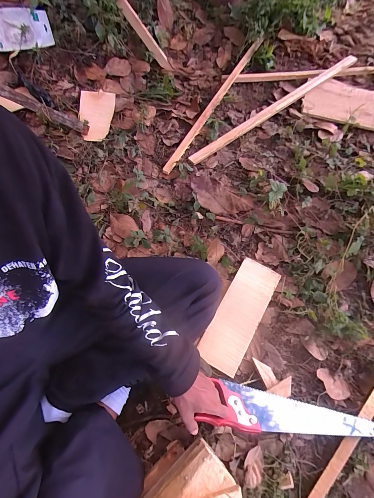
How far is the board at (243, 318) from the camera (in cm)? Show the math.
Edge pixels: (264, 265), (213, 368)
True size ≈ 30.7 cm
Size in the image = √((264 - 213)² + (368 - 265)²) = 115 px
Focal length ≈ 260 px
Distance from the camera = focal length × true size / size in the image = 260 × 30.7 / 115 = 69.4 cm
